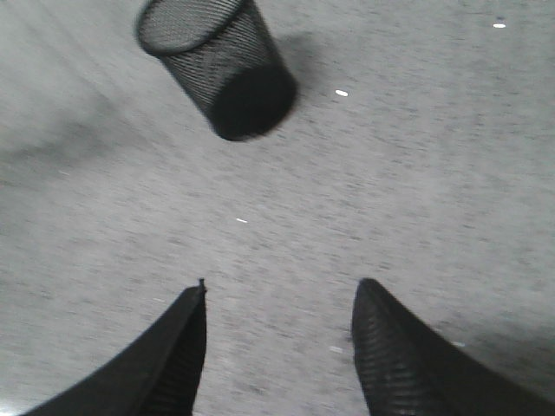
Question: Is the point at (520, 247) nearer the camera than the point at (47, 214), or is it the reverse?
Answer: the point at (520, 247)

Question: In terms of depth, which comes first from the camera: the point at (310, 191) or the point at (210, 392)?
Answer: the point at (210, 392)

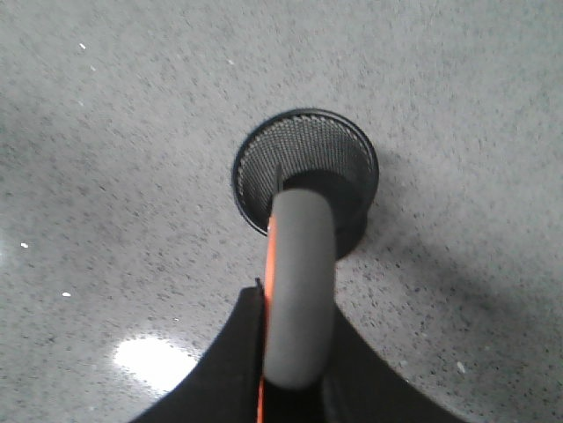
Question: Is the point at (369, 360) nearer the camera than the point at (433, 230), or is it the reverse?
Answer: the point at (369, 360)

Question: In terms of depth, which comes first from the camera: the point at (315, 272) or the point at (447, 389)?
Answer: the point at (315, 272)

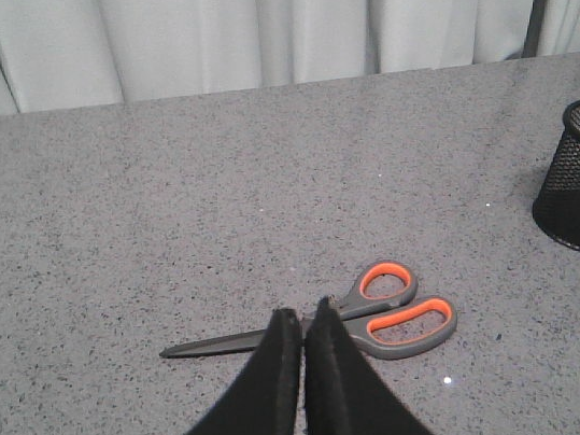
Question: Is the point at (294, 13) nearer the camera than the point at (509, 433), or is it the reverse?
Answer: the point at (509, 433)

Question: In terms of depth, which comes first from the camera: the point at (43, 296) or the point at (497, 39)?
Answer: the point at (43, 296)

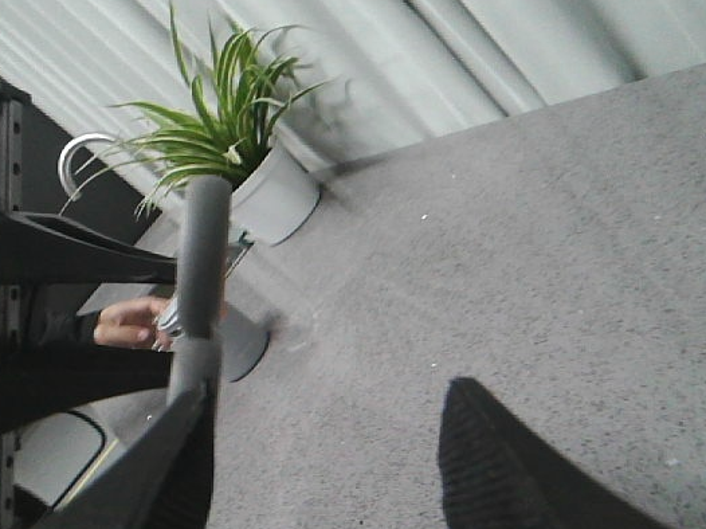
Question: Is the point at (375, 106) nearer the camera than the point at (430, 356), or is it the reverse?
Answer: the point at (430, 356)

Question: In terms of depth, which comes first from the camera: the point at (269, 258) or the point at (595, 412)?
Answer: the point at (595, 412)

